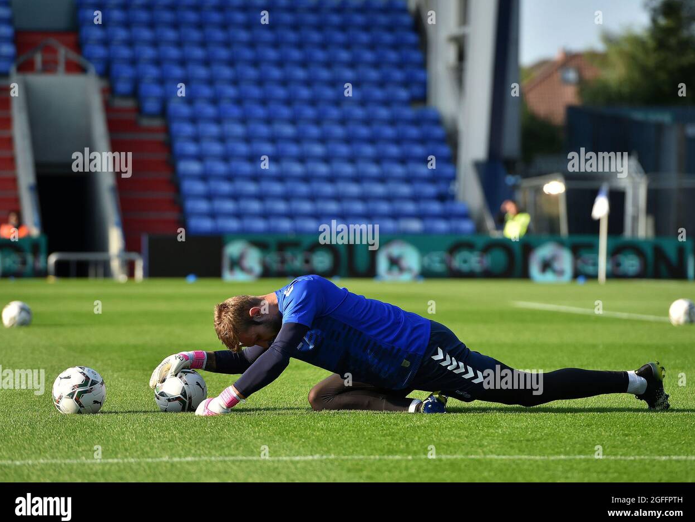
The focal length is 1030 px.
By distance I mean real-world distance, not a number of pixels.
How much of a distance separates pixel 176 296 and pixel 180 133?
12.9m

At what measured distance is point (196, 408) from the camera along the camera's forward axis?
6790mm

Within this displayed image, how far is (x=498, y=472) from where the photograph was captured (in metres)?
4.90

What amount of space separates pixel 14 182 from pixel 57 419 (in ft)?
81.1

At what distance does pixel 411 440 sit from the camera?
5703 mm

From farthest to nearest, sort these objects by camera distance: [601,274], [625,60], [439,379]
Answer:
[625,60] > [601,274] > [439,379]

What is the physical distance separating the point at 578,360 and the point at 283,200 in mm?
21250

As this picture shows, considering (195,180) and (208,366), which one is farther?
(195,180)

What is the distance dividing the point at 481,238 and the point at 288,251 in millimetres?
5135

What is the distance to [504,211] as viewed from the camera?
28.8 meters

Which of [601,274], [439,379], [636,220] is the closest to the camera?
[439,379]

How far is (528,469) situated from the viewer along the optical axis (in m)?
4.97

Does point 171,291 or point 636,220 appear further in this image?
point 636,220

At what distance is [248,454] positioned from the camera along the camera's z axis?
5.28m

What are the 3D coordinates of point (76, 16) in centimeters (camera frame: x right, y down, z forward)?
(-915, -825, 3467)

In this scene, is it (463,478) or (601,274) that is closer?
(463,478)

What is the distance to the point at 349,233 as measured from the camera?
91.9ft

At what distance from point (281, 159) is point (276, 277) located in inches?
276

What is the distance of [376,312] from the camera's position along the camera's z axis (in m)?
6.29

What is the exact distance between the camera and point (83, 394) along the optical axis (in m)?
6.65

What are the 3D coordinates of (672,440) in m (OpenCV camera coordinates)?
(1.83, 1.01, 5.76)

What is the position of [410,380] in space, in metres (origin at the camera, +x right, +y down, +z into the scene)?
(0.39, 0.73, 6.34)

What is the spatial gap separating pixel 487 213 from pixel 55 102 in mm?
13269
